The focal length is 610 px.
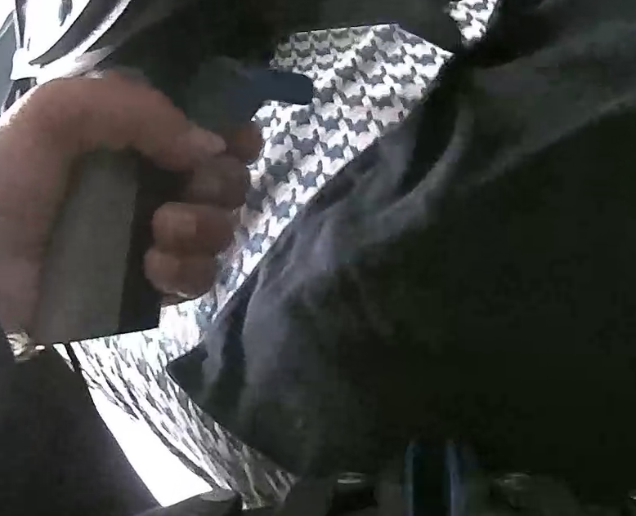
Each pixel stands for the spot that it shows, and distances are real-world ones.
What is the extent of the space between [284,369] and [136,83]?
0.109 meters

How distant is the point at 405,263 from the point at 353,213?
52 mm

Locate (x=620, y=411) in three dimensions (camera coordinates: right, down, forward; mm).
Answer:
(77, 39, 139)

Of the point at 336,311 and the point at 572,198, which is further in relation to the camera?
the point at 336,311

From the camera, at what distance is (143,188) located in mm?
187

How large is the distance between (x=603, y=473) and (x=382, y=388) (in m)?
0.074

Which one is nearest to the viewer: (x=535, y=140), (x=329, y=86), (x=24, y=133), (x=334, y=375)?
(x=24, y=133)

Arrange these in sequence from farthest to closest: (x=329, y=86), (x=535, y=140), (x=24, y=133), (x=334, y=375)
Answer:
(x=329, y=86)
(x=535, y=140)
(x=334, y=375)
(x=24, y=133)

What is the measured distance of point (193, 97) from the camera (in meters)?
0.208

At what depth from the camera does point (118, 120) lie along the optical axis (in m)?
0.177

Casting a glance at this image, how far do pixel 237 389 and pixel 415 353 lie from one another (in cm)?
7.6

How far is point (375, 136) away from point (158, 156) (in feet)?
0.497

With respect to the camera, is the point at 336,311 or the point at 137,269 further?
the point at 336,311

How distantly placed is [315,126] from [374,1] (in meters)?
0.136

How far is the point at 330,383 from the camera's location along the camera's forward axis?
0.197 meters

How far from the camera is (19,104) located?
0.572 feet

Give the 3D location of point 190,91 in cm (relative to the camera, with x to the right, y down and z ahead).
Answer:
(-4.6, -5.8, 20.6)

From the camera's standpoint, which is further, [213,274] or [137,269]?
[213,274]

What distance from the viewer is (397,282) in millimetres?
204

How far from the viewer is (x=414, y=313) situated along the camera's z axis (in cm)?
19.3

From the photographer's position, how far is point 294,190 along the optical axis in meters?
0.310

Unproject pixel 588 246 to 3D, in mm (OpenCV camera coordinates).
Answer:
(83, -5, 175)

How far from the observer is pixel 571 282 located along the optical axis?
0.171 meters
